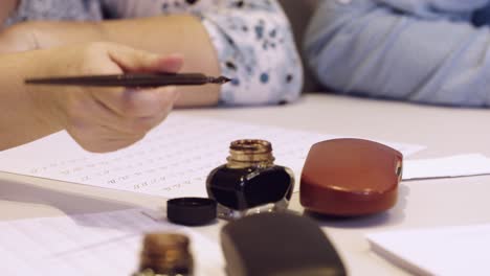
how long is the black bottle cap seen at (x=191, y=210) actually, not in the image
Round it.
3 cm

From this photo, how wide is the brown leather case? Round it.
7 cm

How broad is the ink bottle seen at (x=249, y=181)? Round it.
6 cm

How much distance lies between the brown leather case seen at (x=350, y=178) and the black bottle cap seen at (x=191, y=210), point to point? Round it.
11 cm

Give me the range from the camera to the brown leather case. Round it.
73 cm

